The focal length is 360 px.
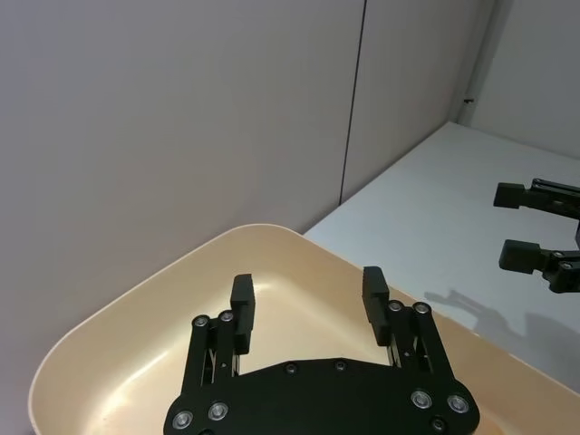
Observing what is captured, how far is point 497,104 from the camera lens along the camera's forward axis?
2.713 ft

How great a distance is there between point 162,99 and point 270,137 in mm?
134

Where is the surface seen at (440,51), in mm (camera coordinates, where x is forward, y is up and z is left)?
(639, 291, -269)

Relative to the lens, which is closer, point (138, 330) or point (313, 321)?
point (138, 330)

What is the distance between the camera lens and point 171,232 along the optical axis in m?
0.30

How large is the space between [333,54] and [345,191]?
23.2 cm

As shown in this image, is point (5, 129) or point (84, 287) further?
point (84, 287)

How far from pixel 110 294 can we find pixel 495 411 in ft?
1.04

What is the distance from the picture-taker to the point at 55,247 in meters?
0.22

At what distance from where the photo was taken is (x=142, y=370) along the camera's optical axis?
302mm

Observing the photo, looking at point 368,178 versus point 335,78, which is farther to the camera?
point 368,178

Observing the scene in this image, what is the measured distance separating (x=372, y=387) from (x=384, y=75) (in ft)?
1.51

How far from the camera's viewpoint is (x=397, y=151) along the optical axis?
2.225ft

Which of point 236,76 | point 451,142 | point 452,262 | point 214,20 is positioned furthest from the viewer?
point 451,142

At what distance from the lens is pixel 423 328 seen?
0.15 m

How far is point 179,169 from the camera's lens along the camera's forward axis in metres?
0.28

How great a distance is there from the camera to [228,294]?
1.207 ft

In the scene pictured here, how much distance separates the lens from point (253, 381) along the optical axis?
115mm

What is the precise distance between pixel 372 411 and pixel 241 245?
0.887 feet

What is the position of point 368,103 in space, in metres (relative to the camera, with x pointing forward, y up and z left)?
(0.496, 0.151, -0.107)

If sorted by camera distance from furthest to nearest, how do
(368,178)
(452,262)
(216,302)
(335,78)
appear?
(368,178), (452,262), (335,78), (216,302)

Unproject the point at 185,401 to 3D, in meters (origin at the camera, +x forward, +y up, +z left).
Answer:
(0.109, -0.058, 0.033)

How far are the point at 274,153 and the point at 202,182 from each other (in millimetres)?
97
